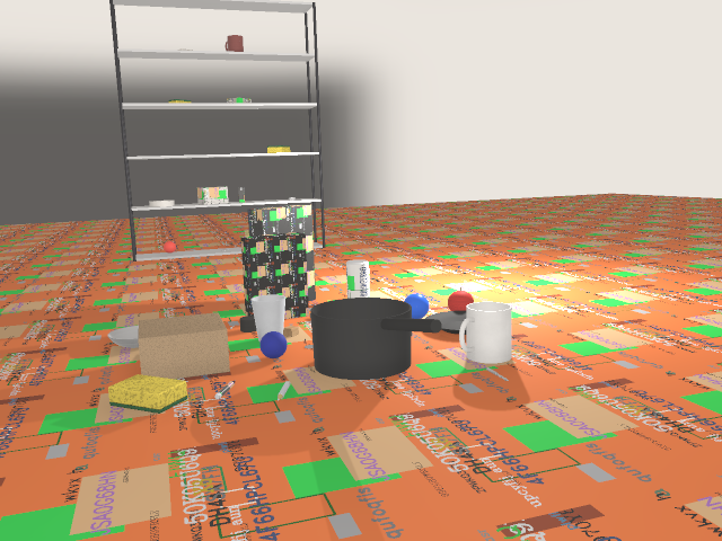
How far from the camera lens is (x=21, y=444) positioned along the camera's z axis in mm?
940

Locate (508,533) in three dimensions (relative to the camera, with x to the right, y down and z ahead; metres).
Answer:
(0.157, 0.282, 0.677)

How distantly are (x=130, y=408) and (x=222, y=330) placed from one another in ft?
0.765

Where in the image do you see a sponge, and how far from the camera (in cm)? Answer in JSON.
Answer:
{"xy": [148, 393], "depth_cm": 104.6}

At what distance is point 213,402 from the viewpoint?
3.556 ft

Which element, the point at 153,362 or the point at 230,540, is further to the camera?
the point at 153,362

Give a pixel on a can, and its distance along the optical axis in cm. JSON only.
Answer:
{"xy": [358, 278], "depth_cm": 179.3}

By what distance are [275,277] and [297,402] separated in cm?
61.2

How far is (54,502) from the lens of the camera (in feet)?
2.532

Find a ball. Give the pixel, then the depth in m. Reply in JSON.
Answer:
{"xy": [273, 345], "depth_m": 1.296}

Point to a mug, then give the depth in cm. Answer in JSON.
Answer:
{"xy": [487, 331], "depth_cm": 123.9}

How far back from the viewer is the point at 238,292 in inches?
80.62

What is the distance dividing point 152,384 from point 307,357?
1.122 feet

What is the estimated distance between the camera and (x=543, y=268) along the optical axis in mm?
2312

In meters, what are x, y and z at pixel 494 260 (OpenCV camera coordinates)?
(0.534, -0.038, 2.530)

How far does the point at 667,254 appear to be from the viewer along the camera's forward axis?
2.564 metres

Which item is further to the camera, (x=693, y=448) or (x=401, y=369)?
(x=401, y=369)

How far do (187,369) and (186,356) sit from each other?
0.025 metres

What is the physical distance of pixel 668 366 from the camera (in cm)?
119.5

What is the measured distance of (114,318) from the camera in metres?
1.737

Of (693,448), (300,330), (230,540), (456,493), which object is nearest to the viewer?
(230,540)
